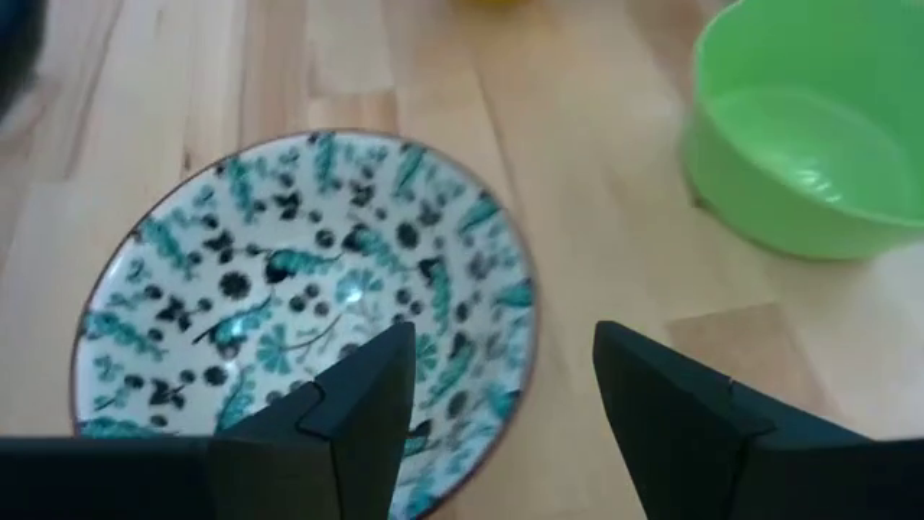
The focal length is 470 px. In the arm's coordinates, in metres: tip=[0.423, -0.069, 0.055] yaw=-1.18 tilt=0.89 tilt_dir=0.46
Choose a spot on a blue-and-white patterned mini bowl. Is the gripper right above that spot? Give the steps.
Blue-and-white patterned mini bowl: at (302, 289)
Spot straight below the gripper: (508, 358)
Gap right in the picture: about -0.073 m
Gap up in the picture: about 0.040 m
Picture right, in the arm's axes = (cos(yaw), sin(yaw)) = (cos(-1.18), sin(-1.18)) = (0.381, -0.925)
Picture up, in the arm's axes = (-sin(yaw), cos(yaw)) = (0.925, 0.381)
Move = gap right * picture right + gap up * picture up = -0.073 * (0.381, -0.925) + 0.040 * (0.925, 0.381) = (0.009, 0.083) m
Goal = tip + move = (0.423, -0.069) + (0.009, 0.083) = (0.432, 0.014) m
Length of the move = sqrt(0.009^2 + 0.083^2) = 0.083 m
Lined up (within 0.02 m)? 0.083 >= 0.02, so no
